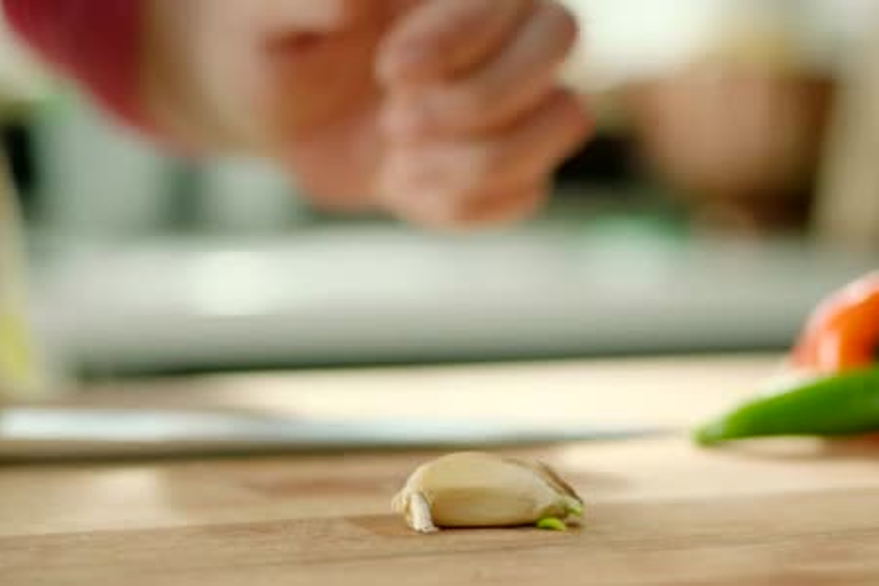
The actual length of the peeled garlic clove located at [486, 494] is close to 0.04 m.
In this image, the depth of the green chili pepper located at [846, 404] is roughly 0.61 m.
